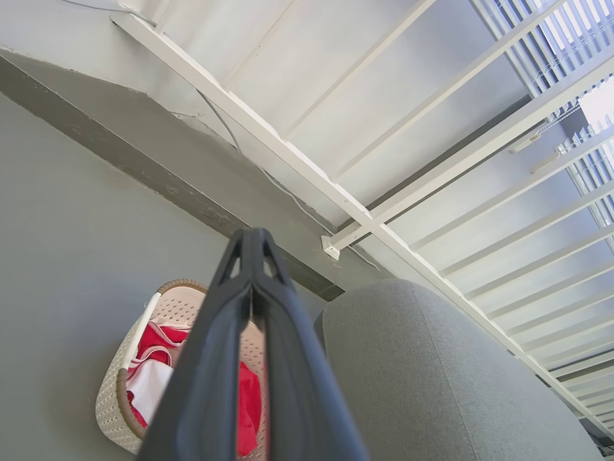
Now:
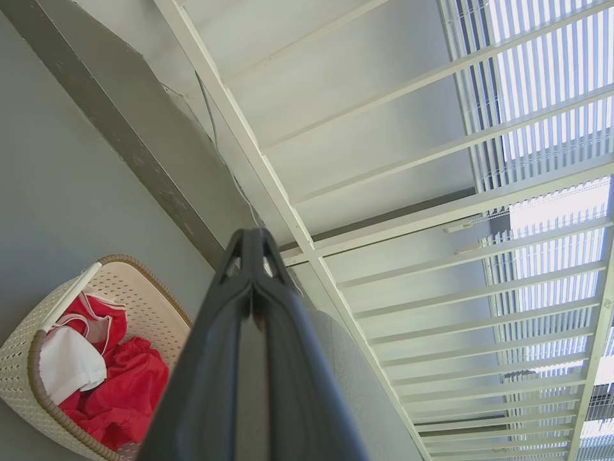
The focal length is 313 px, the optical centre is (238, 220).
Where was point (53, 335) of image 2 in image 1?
[140, 370]
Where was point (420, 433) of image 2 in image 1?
[558, 379]
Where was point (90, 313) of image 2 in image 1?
[168, 341]
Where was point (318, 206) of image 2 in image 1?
[362, 173]
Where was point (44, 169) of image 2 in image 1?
[91, 225]
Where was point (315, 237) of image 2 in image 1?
[369, 206]
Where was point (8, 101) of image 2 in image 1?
[43, 176]
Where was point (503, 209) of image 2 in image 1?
[571, 105]
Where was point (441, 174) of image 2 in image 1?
[486, 93]
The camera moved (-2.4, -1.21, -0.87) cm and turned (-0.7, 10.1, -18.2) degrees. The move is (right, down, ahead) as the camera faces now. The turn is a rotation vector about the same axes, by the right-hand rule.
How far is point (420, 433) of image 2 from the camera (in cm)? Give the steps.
Same point in image 1: (558, 379)
Lens distortion: too large to triangulate
Depth by eye ≈ 152.8 cm
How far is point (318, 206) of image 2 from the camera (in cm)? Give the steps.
Same point in image 1: (362, 173)
Lens distortion: small
Without the rotation = (362, 173) rotated by (0.7, -10.1, 18.2) degrees = (311, 202)
Shift in x = 311 - 318 = -7 px, too small to triangulate
Depth by eye ≈ 115.2 cm
